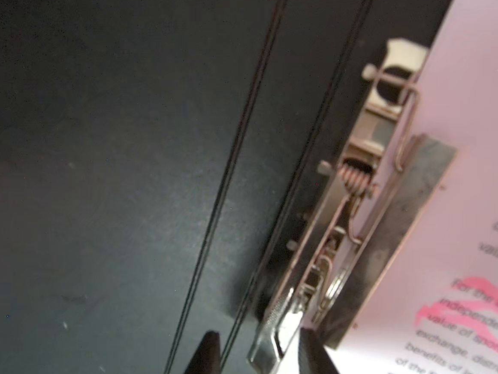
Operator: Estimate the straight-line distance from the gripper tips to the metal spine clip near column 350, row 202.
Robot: Looks like 54 millimeters.
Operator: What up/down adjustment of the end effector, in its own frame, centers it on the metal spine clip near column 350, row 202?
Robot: Move 45 millimeters up.
